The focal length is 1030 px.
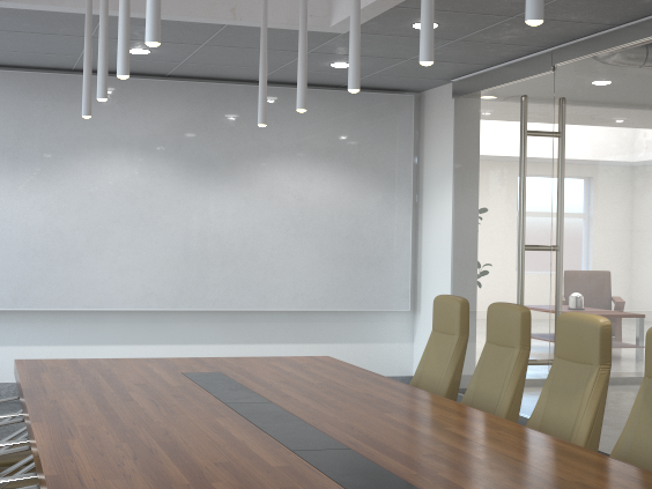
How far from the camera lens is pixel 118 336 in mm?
10940

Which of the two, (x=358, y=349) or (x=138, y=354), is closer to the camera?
(x=138, y=354)

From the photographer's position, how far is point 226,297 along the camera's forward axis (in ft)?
36.5

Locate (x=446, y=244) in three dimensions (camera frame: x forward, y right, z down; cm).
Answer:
(1127, 131, 0)

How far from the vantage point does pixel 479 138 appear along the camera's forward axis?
34.5ft

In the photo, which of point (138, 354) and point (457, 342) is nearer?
point (457, 342)

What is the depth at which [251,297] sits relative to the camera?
1121 centimetres

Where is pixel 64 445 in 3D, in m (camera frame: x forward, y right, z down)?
(4.20, -1.09, 0.83)

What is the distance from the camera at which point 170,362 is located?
7.08 meters

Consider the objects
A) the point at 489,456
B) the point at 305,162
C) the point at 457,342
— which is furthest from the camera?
the point at 305,162

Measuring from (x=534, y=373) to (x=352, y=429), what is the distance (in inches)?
197

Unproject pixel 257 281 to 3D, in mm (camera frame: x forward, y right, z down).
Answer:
(11217, -756, 405)

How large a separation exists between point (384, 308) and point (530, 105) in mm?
3162

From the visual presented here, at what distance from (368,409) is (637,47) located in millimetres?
4222

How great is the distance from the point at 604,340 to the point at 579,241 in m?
3.48

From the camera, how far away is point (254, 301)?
1121 centimetres

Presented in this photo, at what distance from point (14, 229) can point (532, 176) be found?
204 inches

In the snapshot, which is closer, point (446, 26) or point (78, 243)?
point (446, 26)

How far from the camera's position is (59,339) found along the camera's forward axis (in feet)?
35.2

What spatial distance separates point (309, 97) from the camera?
37.4ft

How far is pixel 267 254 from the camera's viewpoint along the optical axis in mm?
11254

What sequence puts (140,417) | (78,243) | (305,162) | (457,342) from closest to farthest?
(140,417)
(457,342)
(78,243)
(305,162)

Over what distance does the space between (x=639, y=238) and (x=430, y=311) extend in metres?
3.90
